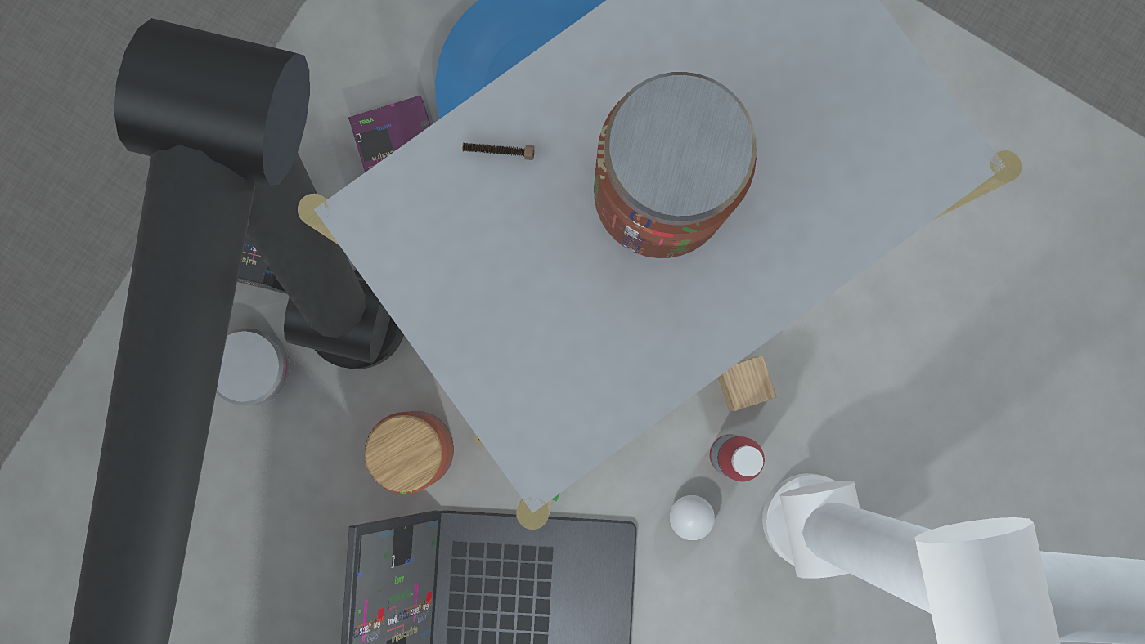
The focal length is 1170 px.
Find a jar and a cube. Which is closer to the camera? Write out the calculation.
Jar: pixel (673, 163), depth ≈ 49.4 cm
Cube: pixel (747, 384), depth ≈ 126.4 cm
Compare the depths: 49.4 < 126.4
Answer: jar
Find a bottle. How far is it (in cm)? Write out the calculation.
Pixel: (737, 457)
Edge pixels: (730, 477), (744, 436)
Size in the image = √((744 - 730)² + (477 - 436)²) = 43 px
Real size ≈ 4.4 cm
Depth = focal length × real size / size in the image = 1170 × 4.4 / 43 = 119.7 cm
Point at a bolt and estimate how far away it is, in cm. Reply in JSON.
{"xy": [500, 149], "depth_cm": 60.5}
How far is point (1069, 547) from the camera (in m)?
1.300
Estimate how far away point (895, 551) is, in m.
0.902
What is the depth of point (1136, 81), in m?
2.162
